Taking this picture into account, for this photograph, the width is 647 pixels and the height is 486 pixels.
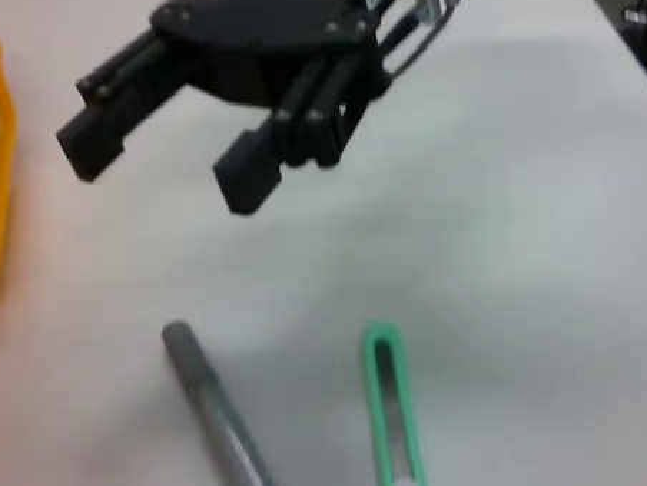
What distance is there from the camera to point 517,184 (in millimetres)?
425

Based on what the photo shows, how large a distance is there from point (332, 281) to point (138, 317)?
85mm

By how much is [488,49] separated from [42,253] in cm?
27.5

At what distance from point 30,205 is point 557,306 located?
250 mm

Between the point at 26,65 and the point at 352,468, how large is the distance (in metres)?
0.32

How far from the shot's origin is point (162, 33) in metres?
0.25

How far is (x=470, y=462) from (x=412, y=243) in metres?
0.12

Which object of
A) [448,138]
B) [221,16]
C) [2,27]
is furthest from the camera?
[2,27]

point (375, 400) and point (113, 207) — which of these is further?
point (113, 207)

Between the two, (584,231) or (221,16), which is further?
(584,231)

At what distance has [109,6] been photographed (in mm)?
554

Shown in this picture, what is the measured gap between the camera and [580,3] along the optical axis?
542mm

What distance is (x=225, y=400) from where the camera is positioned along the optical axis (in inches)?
12.72

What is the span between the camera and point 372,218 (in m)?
0.41

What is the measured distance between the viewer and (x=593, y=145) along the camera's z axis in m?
0.44

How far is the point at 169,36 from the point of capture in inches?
9.86

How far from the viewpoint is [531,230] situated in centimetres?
40.2

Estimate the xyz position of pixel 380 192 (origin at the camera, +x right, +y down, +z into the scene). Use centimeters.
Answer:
(2.7, -2.4, 42.3)

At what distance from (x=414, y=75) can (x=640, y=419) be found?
23.9 centimetres

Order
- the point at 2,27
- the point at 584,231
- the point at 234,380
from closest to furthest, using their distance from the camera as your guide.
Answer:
the point at 234,380
the point at 584,231
the point at 2,27

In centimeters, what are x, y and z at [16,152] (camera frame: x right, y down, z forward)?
(-15.8, -4.7, 45.2)

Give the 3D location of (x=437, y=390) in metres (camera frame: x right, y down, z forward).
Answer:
(0.044, 0.057, 0.339)

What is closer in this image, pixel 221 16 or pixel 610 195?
pixel 221 16
